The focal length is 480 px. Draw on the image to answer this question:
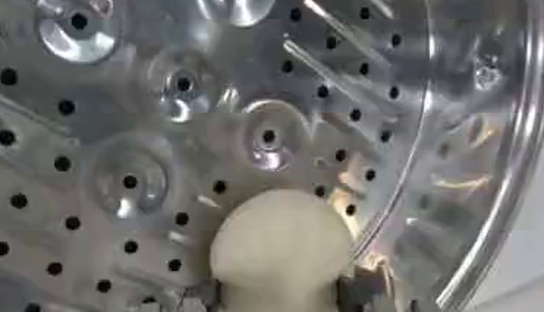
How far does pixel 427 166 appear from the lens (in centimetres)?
25.7

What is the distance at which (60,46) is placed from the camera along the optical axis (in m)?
0.194

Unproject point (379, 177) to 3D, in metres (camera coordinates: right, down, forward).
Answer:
(0.059, 0.012, 0.266)

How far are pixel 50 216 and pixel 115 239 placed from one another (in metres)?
0.030

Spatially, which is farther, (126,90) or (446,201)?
(446,201)

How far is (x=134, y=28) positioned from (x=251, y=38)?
0.054 m

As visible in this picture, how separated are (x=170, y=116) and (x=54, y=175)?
5.6 centimetres

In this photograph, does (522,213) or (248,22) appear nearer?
(248,22)

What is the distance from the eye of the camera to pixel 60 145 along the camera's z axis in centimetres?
20.1

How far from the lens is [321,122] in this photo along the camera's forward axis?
0.821 ft

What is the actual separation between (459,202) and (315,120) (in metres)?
0.082

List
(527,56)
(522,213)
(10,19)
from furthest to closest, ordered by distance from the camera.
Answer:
(522,213) → (527,56) → (10,19)

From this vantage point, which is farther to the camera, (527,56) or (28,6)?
(527,56)

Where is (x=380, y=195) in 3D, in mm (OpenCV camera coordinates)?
(60, 22, 267)

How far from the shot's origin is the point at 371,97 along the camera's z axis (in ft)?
0.847

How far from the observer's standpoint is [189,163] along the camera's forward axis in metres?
0.227

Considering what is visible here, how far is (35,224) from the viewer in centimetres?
20.2

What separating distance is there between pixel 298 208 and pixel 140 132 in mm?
79

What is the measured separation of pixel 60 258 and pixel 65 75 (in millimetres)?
81

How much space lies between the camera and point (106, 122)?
0.207 metres

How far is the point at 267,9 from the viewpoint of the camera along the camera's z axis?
228mm

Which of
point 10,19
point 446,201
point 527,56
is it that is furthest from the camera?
point 446,201

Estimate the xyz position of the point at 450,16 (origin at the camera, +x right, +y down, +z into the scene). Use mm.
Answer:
(89, -69, 243)
